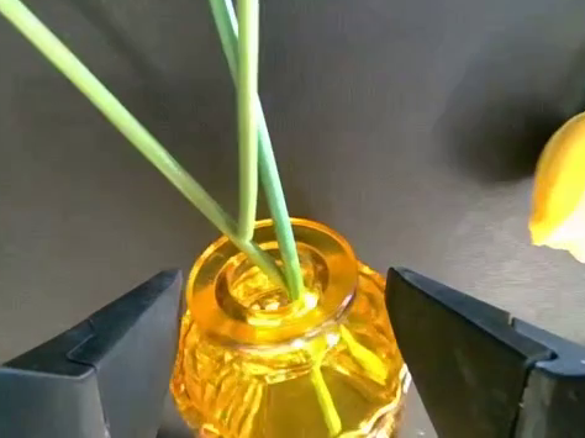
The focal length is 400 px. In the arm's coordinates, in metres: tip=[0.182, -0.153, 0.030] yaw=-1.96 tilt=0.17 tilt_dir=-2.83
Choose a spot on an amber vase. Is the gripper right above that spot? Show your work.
Amber vase: at (278, 327)
Spot straight below the gripper: (294, 285)
Error right in the picture ≈ -0.006 m
Error up in the picture ≈ -0.004 m
Picture right, in the arm's axes = (cos(yaw), sin(yaw)) = (cos(-1.96), sin(-1.96)) = (-0.379, -0.925)
Picture up, in the arm's axes = (-sin(yaw), cos(yaw)) = (0.925, -0.379)
Move = error right · picture right + error up · picture up = -0.006 · (-0.379, -0.925) + (-0.004) · (0.925, -0.379) = (-0.001, 0.007) m
Goal = tip + move = (0.182, -0.153) + (-0.001, 0.007) = (0.181, -0.146) m
Distance to move = √((-0.001)² + 0.007²) = 0.007 m
Lined up (within 0.02 m)? 0.007 < 0.02, so yes
